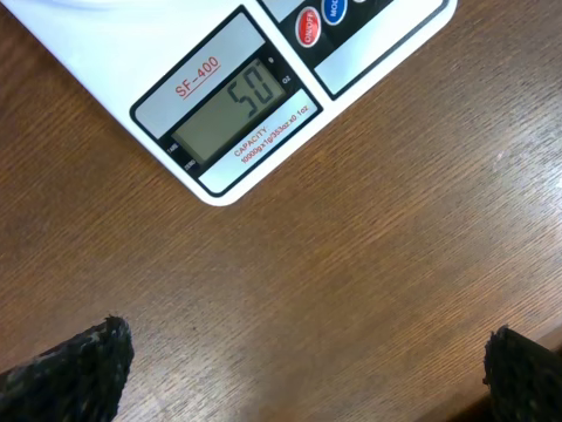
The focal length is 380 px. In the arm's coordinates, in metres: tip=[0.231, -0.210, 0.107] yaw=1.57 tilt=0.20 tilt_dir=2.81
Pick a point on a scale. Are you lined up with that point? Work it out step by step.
Scale: pixel (223, 76)
Going straight down, the gripper lands at: (300, 215)
Offset right in the picture ≈ -0.034 m
Offset up in the picture ≈ 0.070 m
Picture right, in the arm's axes = (cos(yaw), sin(yaw)) = (cos(1.57), sin(1.57)) = (0.001, 1.000)
Picture up, in the arm's axes = (-sin(yaw), cos(yaw)) = (-1.000, 0.001)
Move = offset right · picture right + offset up · picture up = -0.034 · (0.001, 1.000) + 0.070 · (-1.000, 0.001) = (-0.070, -0.034) m
Goal = tip + move = (0.231, -0.210) + (-0.070, -0.034) = (0.161, -0.244) m
Length of the move = √((-0.070)² + (-0.034)²) = 0.078 m
Lined up (within 0.02 m)? 0.078 ≥ 0.02, so no
